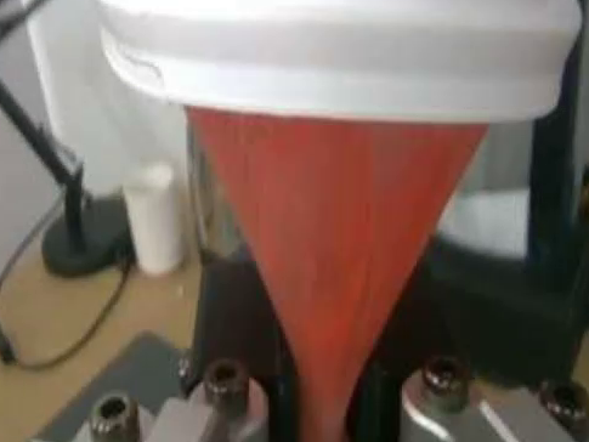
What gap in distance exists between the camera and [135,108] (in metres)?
1.020

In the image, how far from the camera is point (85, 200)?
876 mm

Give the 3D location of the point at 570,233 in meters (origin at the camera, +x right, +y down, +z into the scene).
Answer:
(0.286, 0.010, 0.642)

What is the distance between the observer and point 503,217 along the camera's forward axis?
2.072 feet

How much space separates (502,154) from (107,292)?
54.3 centimetres

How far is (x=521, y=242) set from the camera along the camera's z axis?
0.615 meters

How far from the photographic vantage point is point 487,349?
609 mm

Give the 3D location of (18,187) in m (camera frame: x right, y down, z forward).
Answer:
(-0.545, -0.049, 1.145)

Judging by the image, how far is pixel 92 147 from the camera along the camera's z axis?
114.4 cm

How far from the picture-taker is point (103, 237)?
856mm

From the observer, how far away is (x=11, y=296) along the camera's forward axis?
2.710 feet

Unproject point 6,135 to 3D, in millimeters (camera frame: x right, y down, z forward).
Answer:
(-551, -122, 1105)

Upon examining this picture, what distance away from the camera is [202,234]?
77.3 centimetres
